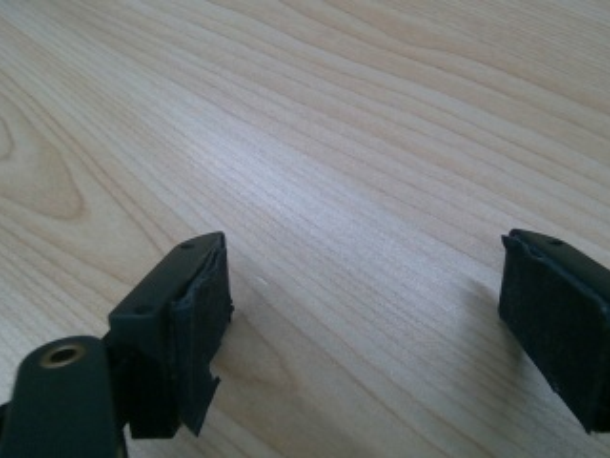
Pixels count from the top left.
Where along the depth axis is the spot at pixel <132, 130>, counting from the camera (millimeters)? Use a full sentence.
From where the picture was taken, the spot at pixel <132, 130> is about 139mm away.
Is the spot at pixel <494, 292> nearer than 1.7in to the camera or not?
no
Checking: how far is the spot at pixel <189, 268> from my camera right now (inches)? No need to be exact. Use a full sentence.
The spot at pixel <189, 268> sits 3in from the camera.
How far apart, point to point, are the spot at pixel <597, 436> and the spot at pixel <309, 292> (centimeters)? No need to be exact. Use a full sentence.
The segment joining the spot at pixel <597, 436> and the spot at pixel <309, 292> has a length of 7cm.
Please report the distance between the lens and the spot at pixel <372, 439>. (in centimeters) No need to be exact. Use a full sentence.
From the viewpoint of this photo, the spot at pixel <372, 439> is 9cm away.
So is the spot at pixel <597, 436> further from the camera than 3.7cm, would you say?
yes
